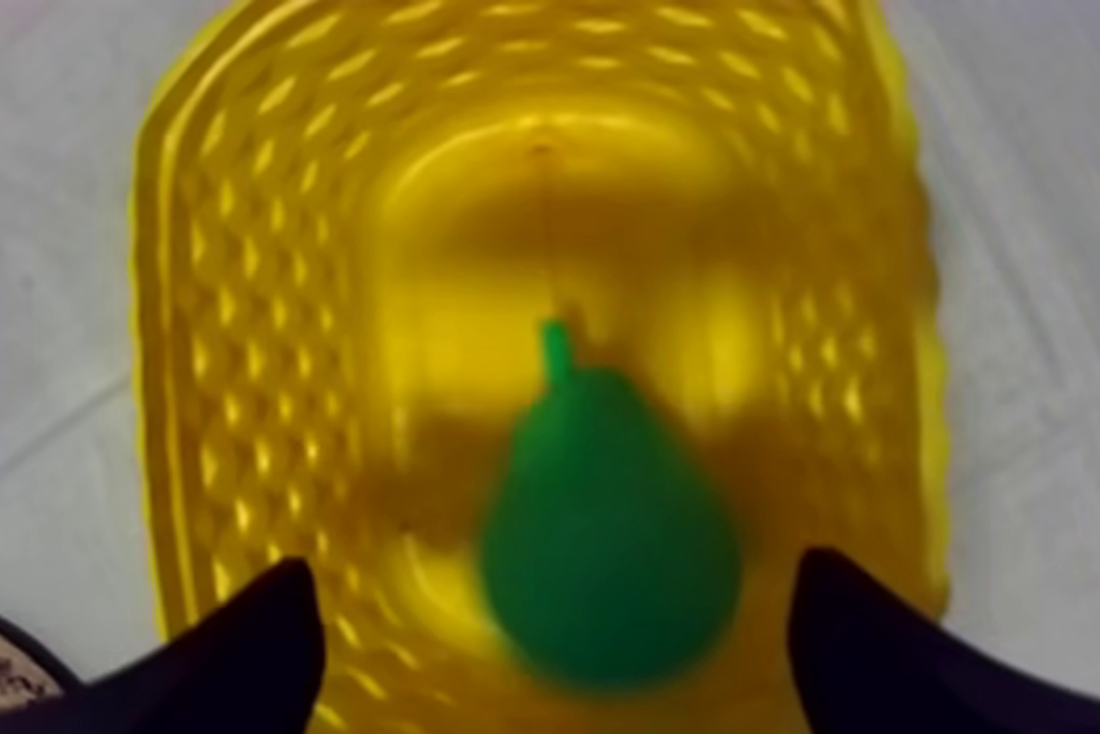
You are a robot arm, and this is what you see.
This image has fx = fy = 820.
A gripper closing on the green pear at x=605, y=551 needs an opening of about 8.0cm.
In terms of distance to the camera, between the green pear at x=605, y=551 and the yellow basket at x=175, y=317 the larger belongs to the green pear.
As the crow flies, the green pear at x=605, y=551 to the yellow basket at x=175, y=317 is 14.4cm.
